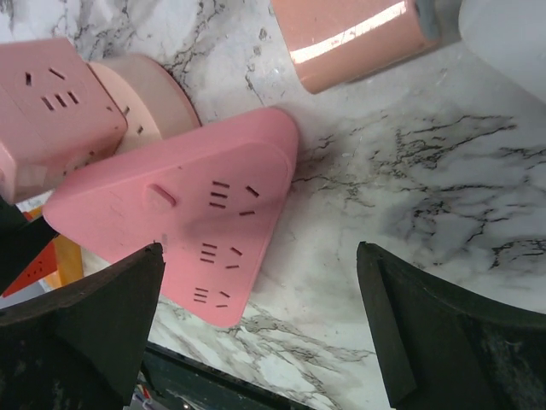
In a NumPy image array indexed as img[row, col] with row 0 at the top, is the row index of the pink power strip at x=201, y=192 smaller than that of the pink square adapter cube at x=63, y=124?
no
A mislabeled point sits on the pink square adapter cube at x=63, y=124 although it was supposed to mark the pink power strip. Is the mistake an offset to the right or left?
left
Cutting the photo along a vertical line between the pink power strip and the pink square adapter cube at x=63, y=124, which half, right or left, would the pink power strip end up in?
right
